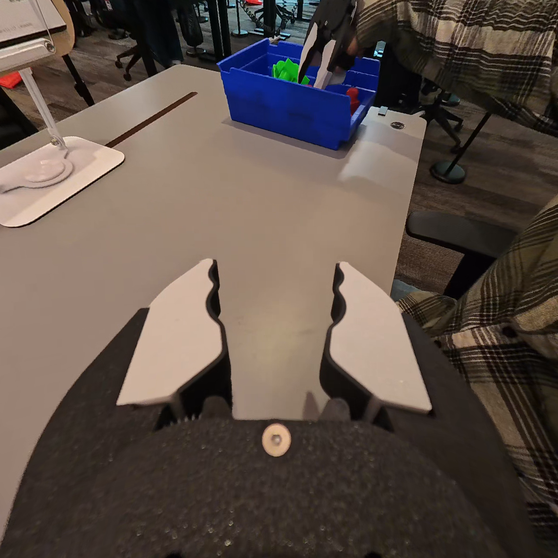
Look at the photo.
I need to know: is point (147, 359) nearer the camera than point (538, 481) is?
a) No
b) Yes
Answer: b
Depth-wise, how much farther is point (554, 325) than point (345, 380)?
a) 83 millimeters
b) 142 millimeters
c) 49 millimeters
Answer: b
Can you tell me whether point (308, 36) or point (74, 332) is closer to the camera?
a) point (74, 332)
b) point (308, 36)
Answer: a
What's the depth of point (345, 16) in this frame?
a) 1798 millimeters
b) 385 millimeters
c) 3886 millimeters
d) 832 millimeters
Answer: b
